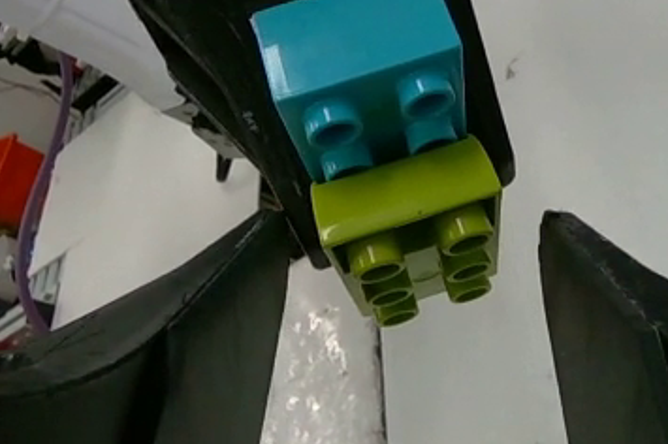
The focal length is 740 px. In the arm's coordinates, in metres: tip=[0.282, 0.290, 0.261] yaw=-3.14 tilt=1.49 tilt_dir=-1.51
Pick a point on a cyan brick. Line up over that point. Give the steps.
Cyan brick: at (365, 57)
Going straight down, the gripper lands at: (411, 224)
Offset right in the image: about 0.021 m (measured in the arm's xy plane; from this camera angle, the point appears left of the landing spot)
Offset up in the image: about 0.008 m
Image right, in the arm's axes = (cos(yaw), sin(yaw)) = (cos(-3.14), sin(-3.14)) = (-1.000, -0.002)
Image up, in the arm's axes = (-sin(yaw), cos(yaw)) = (0.002, -1.000)
Move = offset right * image right + offset up * image up = 0.021 * (-1.000, -0.002) + 0.008 * (0.002, -1.000) = (-0.021, -0.008) m
New position = tip + move = (0.282, 0.290) + (-0.021, -0.008) = (0.261, 0.282) m
Length of the move = sqrt((-0.021)^2 + (-0.008)^2) = 0.022 m
Lined up before moving (within 0.02 m)? 0.022 >= 0.02, so no
